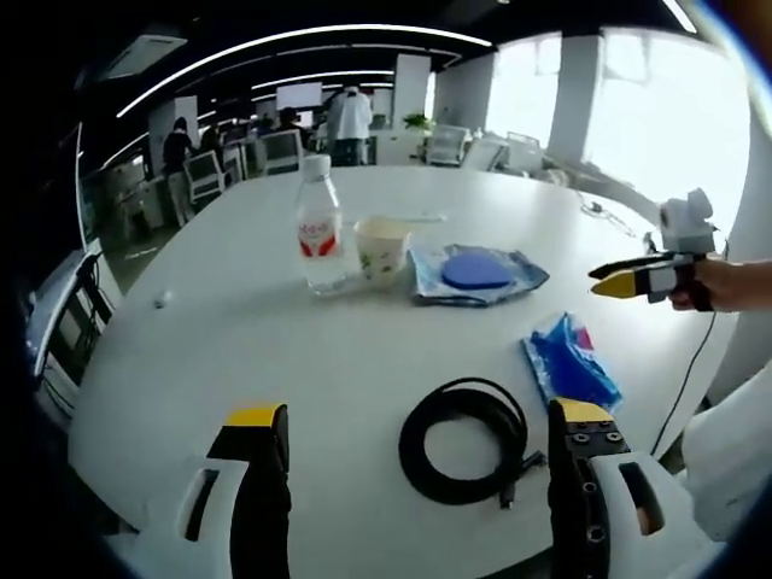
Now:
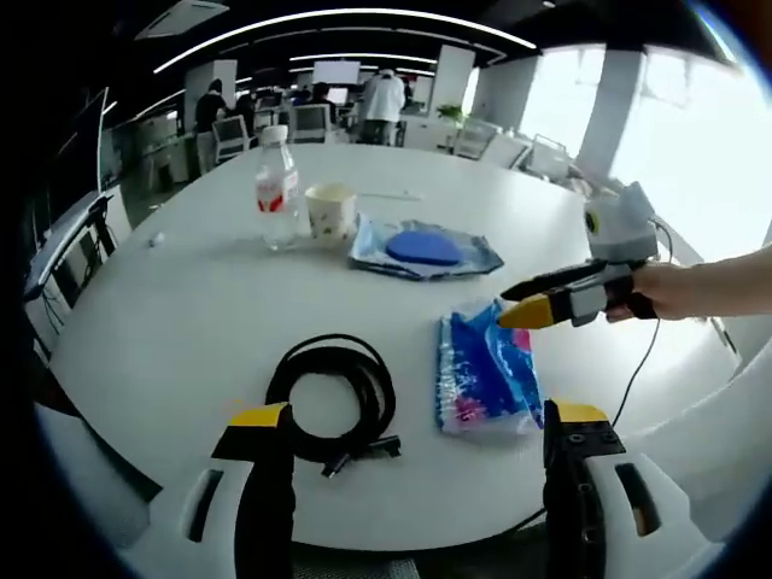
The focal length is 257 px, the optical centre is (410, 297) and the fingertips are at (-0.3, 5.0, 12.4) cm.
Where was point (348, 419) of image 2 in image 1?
[490, 459]
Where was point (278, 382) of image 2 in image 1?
[407, 439]
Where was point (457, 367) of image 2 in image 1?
[554, 381]
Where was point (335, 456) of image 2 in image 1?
[504, 490]
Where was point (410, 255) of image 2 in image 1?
[469, 282]
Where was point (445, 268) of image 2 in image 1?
[502, 290]
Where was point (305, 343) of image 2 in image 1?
[432, 396]
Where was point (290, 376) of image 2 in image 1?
[419, 430]
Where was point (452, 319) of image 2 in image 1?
[533, 338]
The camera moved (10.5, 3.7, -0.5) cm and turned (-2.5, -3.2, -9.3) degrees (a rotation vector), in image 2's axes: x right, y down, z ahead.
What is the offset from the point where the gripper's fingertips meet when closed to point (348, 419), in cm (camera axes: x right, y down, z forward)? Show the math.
Same point in image 1: (490, 459)
Lens distortion: too large to triangulate
Estimated depth: about 19.0 cm
Right of the camera: about -5.2 cm
Down from the camera: about 10.0 cm
From the fingertips = (right, down, depth) - fingertips = (-5.2, 10.0, 19.0) - (-0.3, 5.0, 12.4) = (-4.9, 5.0, 6.6) cm
If I closed now, would that point be between the fingertips? no
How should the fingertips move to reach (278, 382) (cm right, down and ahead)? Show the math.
Same point in image 1: (407, 439)
Lens distortion: too large to triangulate
Estimated depth: about 19.2 cm
Right of the camera: about -11.5 cm
Down from the camera: about 7.4 cm
From the fingertips = (right, down, depth) - fingertips = (-11.5, 7.4, 19.2) - (-0.3, 5.0, 12.4) = (-11.2, 2.4, 6.8) cm
If I closed now, would that point be between the fingertips? no
